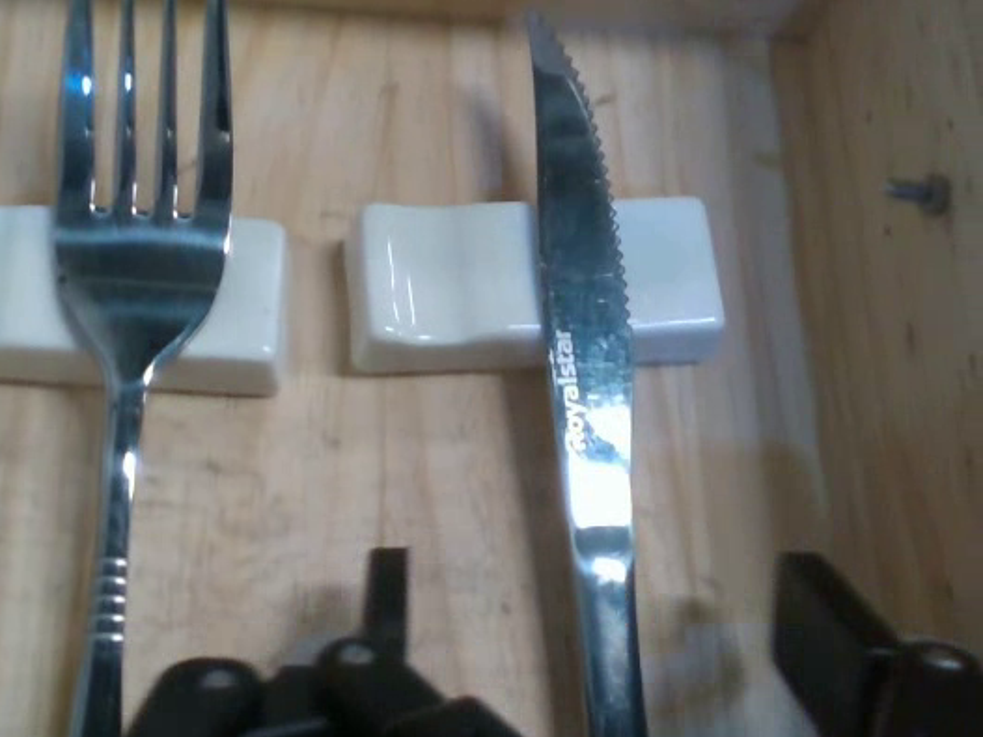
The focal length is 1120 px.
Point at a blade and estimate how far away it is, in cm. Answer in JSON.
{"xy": [586, 331], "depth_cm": 21.7}
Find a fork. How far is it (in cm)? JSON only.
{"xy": [135, 273], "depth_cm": 20.2}
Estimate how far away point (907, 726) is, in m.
0.130
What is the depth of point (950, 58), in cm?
20.4
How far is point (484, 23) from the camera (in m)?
0.257
